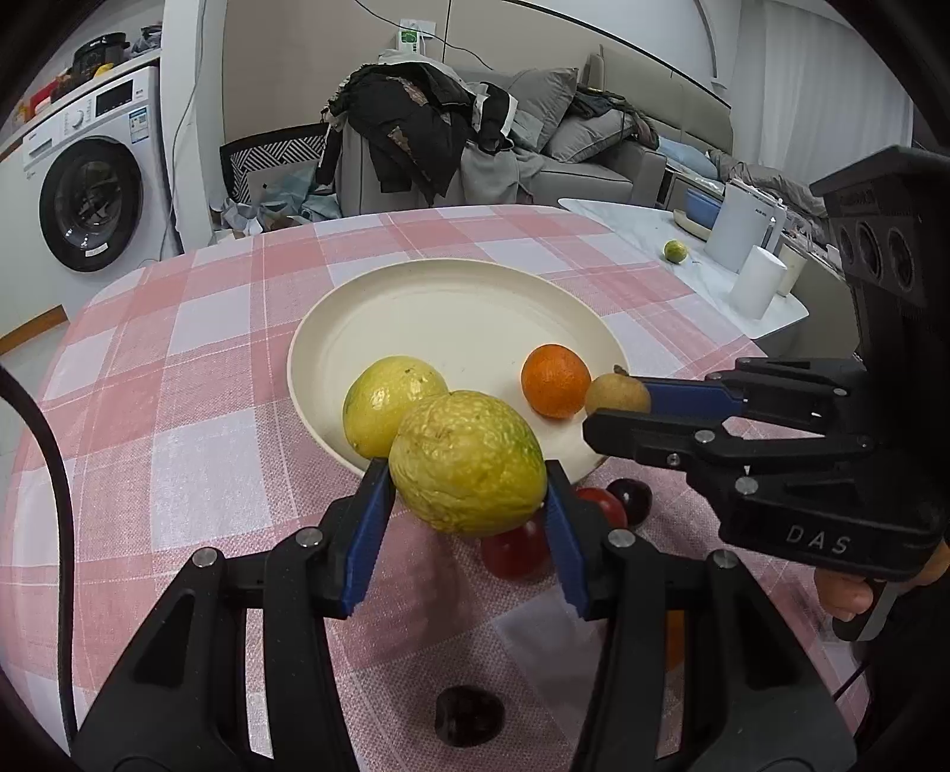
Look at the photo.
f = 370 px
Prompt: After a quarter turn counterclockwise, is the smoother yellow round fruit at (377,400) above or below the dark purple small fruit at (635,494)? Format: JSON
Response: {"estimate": "below"}

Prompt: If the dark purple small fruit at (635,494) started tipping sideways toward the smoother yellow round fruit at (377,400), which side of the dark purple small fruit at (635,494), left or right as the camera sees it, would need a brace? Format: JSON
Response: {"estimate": "left"}

